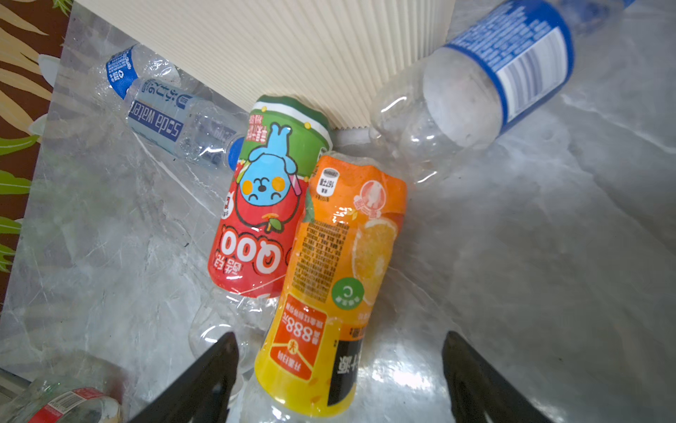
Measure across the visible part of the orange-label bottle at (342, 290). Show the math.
True span ≈ 5.0 cm
Endpoints: (286, 273), (375, 300)
Span in the image = √((375 - 286)² + (300 - 273)²) = 93 px
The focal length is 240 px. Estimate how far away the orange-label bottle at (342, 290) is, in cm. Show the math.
Distance = focal length × true span / span in the image = 240 × 5.0 / 93 = 12.9 cm
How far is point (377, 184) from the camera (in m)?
0.123
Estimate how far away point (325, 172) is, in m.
0.131
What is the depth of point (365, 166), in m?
0.126
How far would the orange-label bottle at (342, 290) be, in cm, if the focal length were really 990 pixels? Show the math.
Distance = focal length × true span / span in the image = 990 × 5.0 / 93 = 53.2 cm
